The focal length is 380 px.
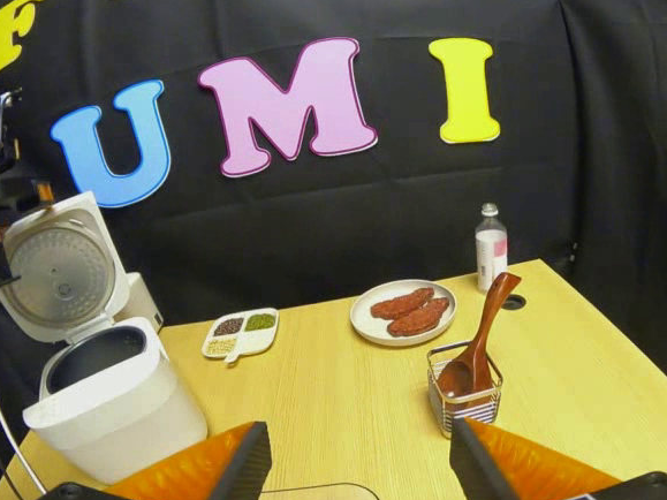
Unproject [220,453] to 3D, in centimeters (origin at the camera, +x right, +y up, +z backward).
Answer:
(-4.2, -8.2, -10.9)

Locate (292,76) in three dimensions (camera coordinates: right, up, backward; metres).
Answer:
(-0.097, 0.437, -0.736)

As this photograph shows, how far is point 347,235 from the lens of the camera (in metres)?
0.888

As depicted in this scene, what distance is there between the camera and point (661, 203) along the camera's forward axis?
640 millimetres

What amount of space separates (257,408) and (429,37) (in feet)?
3.108

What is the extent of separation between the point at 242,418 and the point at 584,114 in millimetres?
1149

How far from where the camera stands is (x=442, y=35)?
0.724 m

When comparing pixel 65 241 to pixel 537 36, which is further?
pixel 537 36

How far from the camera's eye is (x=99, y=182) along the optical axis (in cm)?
75.7

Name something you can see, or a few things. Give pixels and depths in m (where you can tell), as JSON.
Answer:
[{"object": "small bottle", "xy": [491, 248], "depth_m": 0.658}, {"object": "white rice cooker", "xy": [114, 409], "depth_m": 0.342}, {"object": "wire chopstick holder", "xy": [463, 403]}, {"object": "wooden spoon", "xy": [483, 340], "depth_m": 0.410}, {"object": "wooden table", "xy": [607, 407], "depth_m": 0.355}]

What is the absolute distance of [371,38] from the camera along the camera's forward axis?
718 millimetres

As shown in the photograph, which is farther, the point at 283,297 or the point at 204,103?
the point at 283,297

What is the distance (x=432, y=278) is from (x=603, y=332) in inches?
19.59

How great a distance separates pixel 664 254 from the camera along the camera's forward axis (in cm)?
65.8

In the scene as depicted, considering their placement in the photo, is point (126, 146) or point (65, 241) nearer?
point (65, 241)

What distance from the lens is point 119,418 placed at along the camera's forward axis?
13.62 inches

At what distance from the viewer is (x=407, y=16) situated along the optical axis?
27.60 inches

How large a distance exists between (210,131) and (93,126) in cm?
30.9
